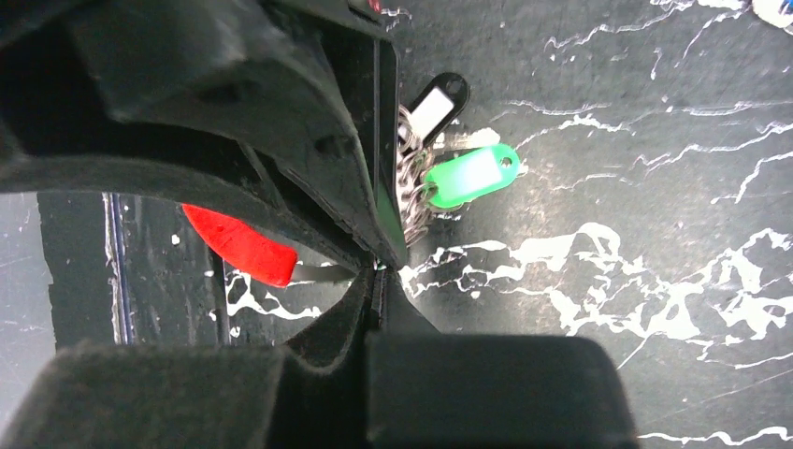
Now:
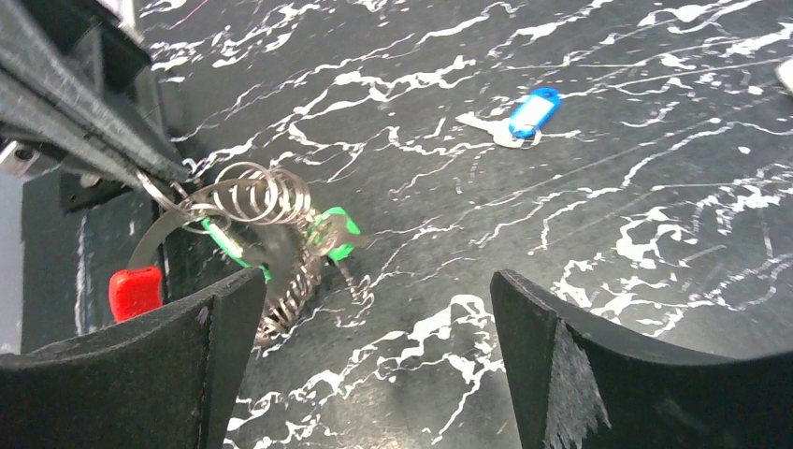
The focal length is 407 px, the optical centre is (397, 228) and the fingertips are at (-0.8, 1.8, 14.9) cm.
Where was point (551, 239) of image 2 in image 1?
[752, 191]
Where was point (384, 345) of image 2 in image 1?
[478, 253]
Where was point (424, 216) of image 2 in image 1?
[585, 98]
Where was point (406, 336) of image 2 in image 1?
[508, 251]
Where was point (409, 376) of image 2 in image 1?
[496, 297]
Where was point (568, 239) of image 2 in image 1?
[776, 199]
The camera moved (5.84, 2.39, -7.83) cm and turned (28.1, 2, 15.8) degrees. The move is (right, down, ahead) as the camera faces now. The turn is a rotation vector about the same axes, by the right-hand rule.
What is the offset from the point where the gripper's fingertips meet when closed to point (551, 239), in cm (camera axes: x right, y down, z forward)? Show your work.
Same point in image 1: (752, 191)
Lens distortion: small
Corrected for the turn = (752, 191) rotated by (-28.1, -2, -15.8) degrees = (738, 297)
Shift in x = 738 - 551 = 187 px
Pixels from centre = 738 - 397 = 341 px
Depth = (focal length × move right - pixels from centre × move ahead) / shift = (407 × 5.84 - 341 × (-7.83)) / 187 = (2376.88 - (-2670.03)) / 187 = 5046.91 / 187 = 27.0 cm
Right of the camera = (x - centre x) × depth / focal length = (551 - 397) × 27.0 / 407 = 10.2 cm
Down from the camera = (y - centre y) × depth / focal length = (239 - 228) × 27.0 / 407 = 0.7 cm
Offset = (right, down, depth) - fingertips = (10.2, 0.7, 27.0) - (-0.8, 1.8, 14.9) = (11.0, -1.1, 12.1) cm
Would closing now pinch that exact spot? no
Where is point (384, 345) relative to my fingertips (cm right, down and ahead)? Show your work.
Same point in image 1: (478, 253)
Lens distortion: small
Corrected for the turn = (478, 253) rotated by (-28.1, -2, -15.8) degrees = (509, 447)
Shift in x = 509 - 384 = 125 px
Pixels from centre = 509 - 397 = 112 px
Depth = (focal length × move right - pixels from centre × move ahead) / shift = (407 × 5.84 - 112 × (-7.83)) / 125 = (2376.88 - (-876.96)) / 125 = 3253.84 / 125 = 26.0 cm
Right of the camera = (x - centre x) × depth / focal length = (384 - 397) × 26.0 / 407 = -0.8 cm
Down from the camera = (y - centre y) × depth / focal length = (345 - 228) × 26.0 / 407 = 7.5 cm
Offset = (right, down, depth) - fingertips = (-0.8, 7.5, 26.0) - (-0.8, 1.8, 14.9) = (0.0, 5.7, 11.1) cm
Would closing now pinch that exact spot? no
